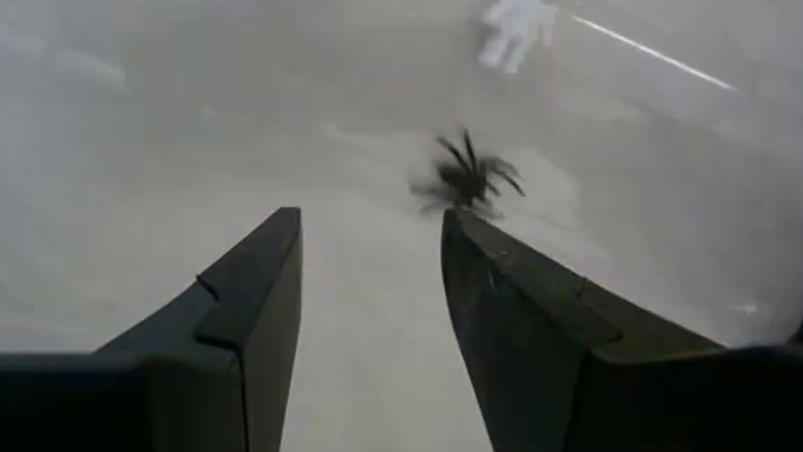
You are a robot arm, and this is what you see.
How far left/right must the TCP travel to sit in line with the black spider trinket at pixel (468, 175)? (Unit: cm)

3.3 cm right

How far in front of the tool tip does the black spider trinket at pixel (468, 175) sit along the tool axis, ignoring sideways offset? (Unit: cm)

7.2 cm

